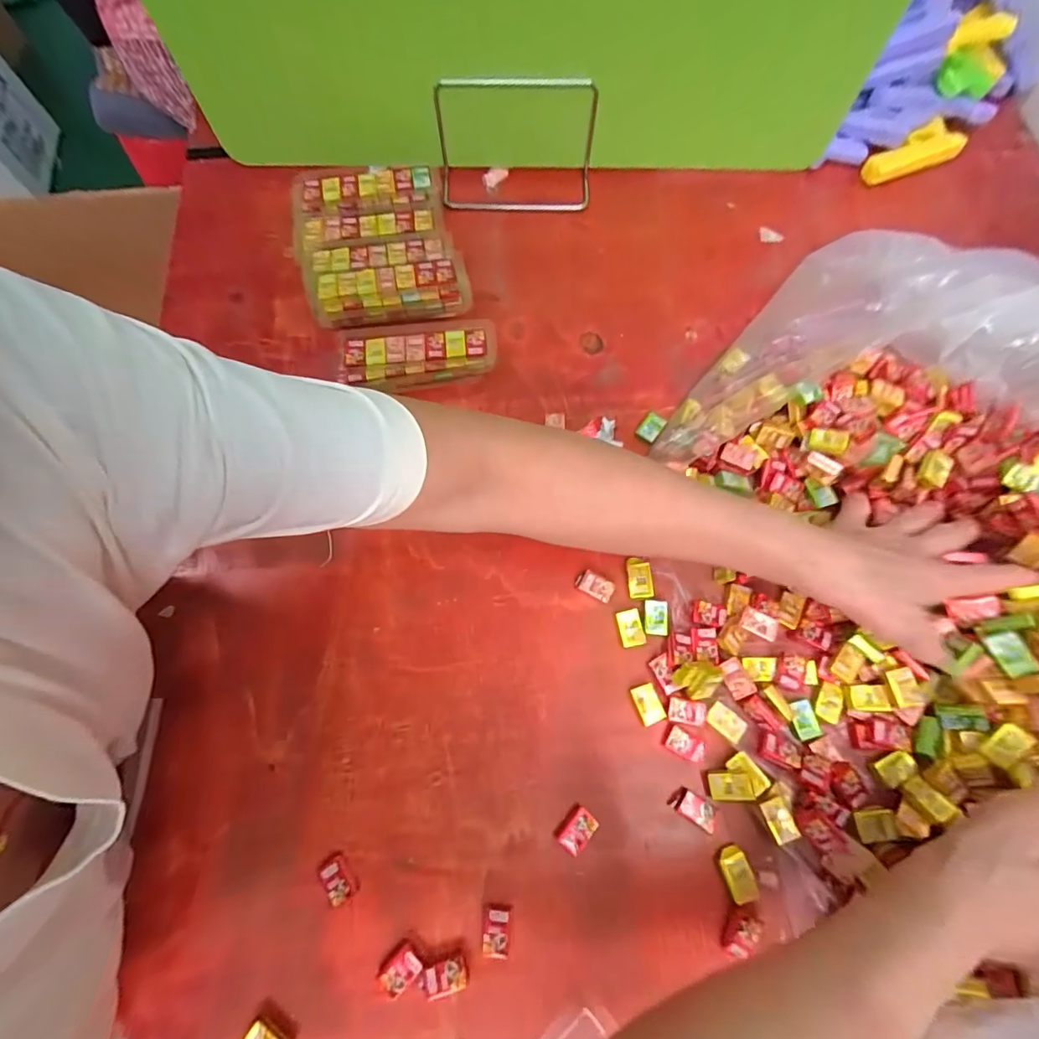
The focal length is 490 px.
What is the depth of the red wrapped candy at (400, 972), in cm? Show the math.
Edge pixels: (418, 951), (381, 988)
Real size ≈ 3.2 cm
Size in pixels = √((418 - 381)² + (988 - 951)²) = 52 px
Distance = focal length × real size / size in pixels = 490 × 3.2 / 52 = 30.2 cm
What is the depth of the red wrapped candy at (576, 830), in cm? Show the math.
Edge pixels: (589, 812), (563, 848)
Real size ≈ 3.0 cm
Size in pixels = √((589 - 563)² + (848 - 812)²) = 44 px
Distance = focal length × real size / size in pixels = 490 × 3.0 / 44 = 33.4 cm
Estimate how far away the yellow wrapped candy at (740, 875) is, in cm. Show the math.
Edge pixels: (727, 844), (749, 904)
Real size ≈ 4.1 cm
Size in pixels = √((749 - 727)² + (904 - 844)²) = 64 px
Distance = focal length × real size / size in pixels = 490 × 4.1 / 64 = 31.4 cm
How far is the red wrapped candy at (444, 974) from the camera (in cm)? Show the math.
Edge pixels: (421, 988), (467, 969)
Real size ≈ 3.0 cm
Size in pixels = √((467 - 421)² + (988 - 969)²) = 50 px
Distance = focal length × real size / size in pixels = 490 × 3.0 / 50 = 29.4 cm
